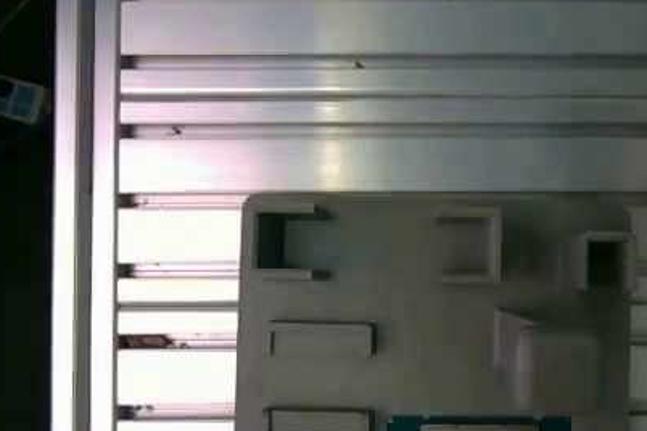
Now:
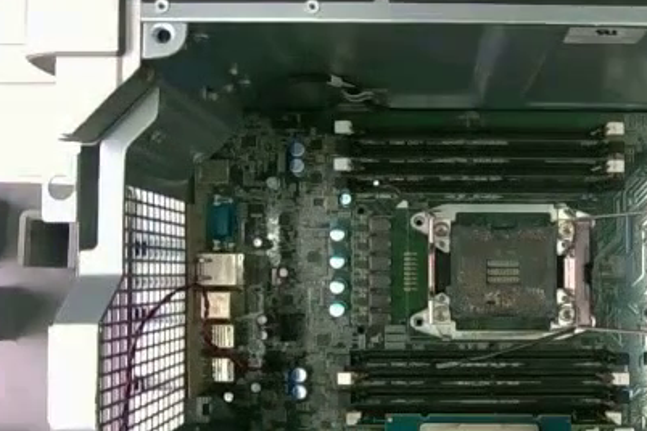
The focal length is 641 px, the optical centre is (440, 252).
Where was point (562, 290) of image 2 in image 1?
out of view
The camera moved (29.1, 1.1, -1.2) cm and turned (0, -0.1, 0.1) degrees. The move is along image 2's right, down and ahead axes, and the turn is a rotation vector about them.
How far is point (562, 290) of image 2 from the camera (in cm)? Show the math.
In image 1: out of view, so can't triangulate
Depth ≈ 35.7 cm
